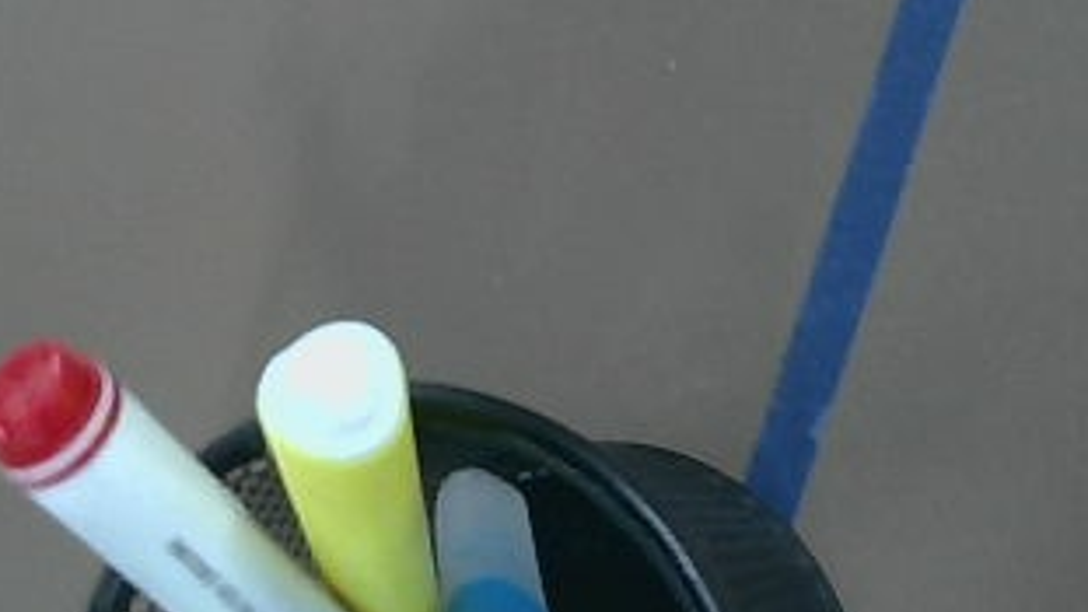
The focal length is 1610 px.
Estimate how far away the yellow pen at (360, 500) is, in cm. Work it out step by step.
True span ≈ 1.4 cm
Opposite edges: (299, 510), (421, 492)
Span in pixels = √((421 - 299)² + (510 - 492)²) = 123 px
Distance from the camera = focal length · true span / span in pixels = 1610 · 1.4 / 123 = 18.3 cm
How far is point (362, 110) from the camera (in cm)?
31.5
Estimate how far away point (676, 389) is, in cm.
28.2
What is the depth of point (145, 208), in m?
0.330
